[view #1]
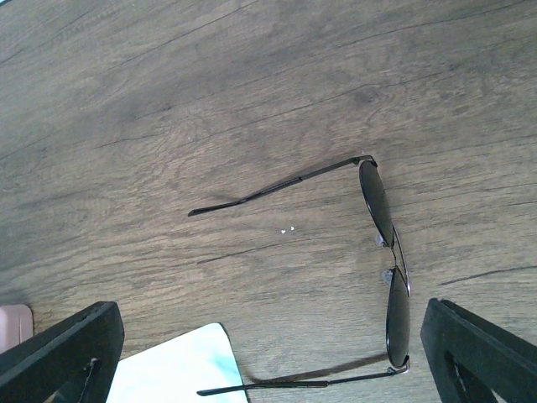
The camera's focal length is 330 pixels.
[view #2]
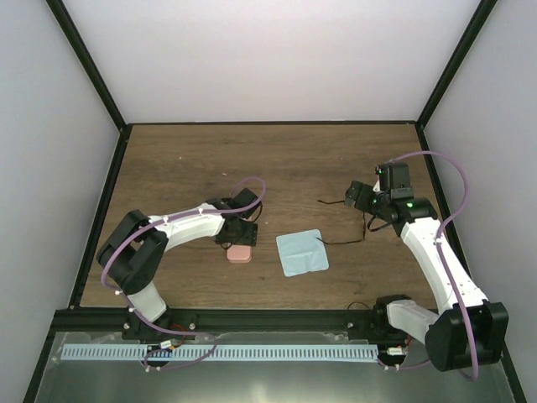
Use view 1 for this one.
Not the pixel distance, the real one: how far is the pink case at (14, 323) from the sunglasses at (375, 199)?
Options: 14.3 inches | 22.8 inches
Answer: 14.3 inches
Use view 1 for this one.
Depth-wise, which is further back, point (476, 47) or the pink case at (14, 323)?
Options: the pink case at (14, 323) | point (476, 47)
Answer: the pink case at (14, 323)
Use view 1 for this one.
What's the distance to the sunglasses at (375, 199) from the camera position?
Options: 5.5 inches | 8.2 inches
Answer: 8.2 inches
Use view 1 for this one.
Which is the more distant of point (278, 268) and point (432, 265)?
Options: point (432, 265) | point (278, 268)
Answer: point (278, 268)
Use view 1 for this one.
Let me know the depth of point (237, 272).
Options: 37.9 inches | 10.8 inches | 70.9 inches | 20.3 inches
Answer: 10.8 inches
